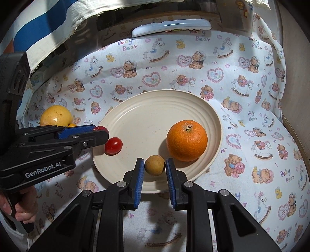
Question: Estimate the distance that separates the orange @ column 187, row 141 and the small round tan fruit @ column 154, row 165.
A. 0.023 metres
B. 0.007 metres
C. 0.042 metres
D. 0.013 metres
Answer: C

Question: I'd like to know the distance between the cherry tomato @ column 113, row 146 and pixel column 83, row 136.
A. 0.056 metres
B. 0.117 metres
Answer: A

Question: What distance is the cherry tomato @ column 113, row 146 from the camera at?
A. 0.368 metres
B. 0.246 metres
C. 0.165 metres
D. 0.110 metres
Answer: C

